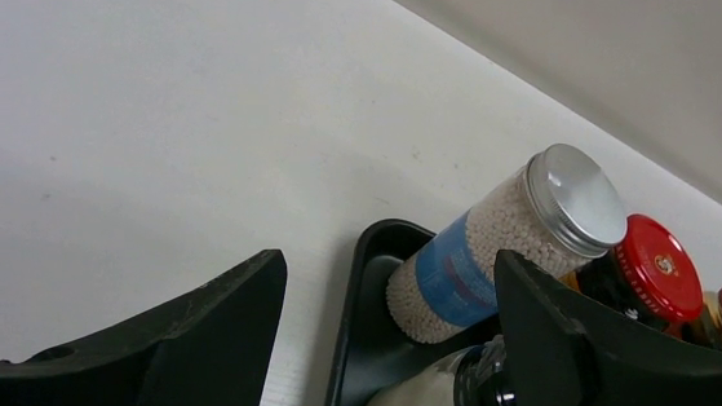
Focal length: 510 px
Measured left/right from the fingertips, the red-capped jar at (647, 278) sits 0.13 meters right.
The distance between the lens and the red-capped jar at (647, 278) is 0.27 meters.
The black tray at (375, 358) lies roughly 0.18 meters from the fingertips.
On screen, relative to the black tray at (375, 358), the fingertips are higher.
